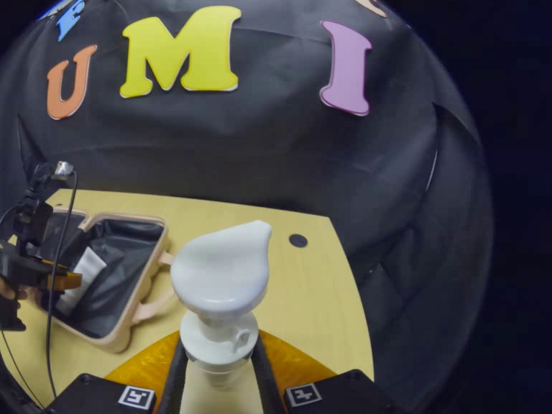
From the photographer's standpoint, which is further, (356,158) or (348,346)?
(356,158)

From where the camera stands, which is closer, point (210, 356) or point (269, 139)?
point (210, 356)

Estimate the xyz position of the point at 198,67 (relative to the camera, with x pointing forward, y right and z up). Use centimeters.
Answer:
(51.4, -17.0, 44.0)

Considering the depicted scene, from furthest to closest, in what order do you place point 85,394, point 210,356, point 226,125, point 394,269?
point 394,269 > point 226,125 > point 210,356 > point 85,394

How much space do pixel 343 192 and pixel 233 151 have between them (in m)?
0.378

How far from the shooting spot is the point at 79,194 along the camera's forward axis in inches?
25.10

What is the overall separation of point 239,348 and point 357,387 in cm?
6.4

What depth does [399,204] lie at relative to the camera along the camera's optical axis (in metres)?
0.811

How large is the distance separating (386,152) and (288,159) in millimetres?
328

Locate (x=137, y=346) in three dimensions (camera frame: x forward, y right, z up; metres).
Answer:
(0.282, -0.224, -0.265)

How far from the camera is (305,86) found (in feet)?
1.842

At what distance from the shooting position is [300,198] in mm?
773

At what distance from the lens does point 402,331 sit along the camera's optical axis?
31.45 inches

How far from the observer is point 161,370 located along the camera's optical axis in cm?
7.2

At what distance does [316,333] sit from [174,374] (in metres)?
0.379

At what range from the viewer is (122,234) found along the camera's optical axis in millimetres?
474

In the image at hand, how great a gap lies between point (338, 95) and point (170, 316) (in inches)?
28.67

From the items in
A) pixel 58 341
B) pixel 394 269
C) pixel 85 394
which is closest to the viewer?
pixel 85 394

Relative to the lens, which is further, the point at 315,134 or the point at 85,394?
the point at 315,134

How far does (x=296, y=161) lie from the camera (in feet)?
2.283

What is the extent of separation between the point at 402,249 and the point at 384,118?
600 mm

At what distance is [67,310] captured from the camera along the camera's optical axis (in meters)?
0.263

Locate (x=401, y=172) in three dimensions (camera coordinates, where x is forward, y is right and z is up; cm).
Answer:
(73.3, 44.3, 15.3)
